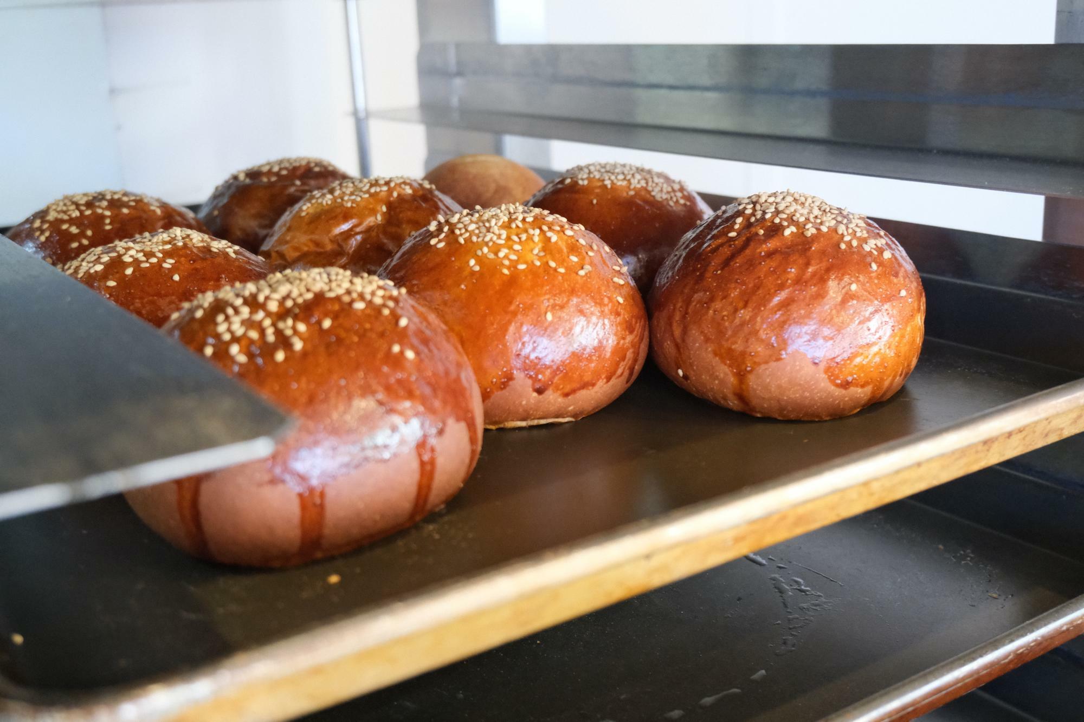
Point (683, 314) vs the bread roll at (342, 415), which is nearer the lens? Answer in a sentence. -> Of point (683, 314) and the bread roll at (342, 415), the camera is closer to the bread roll at (342, 415).
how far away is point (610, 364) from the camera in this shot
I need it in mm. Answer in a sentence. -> The distance between the lens and point (610, 364) is 510 mm.
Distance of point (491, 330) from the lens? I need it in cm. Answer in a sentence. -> Point (491, 330) has a depth from the camera of 49.5 cm.
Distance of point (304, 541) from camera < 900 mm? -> yes
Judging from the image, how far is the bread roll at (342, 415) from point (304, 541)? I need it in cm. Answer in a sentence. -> The real-world distance between the bread roll at (342, 415) and point (304, 541) is approximately 3.8 cm.
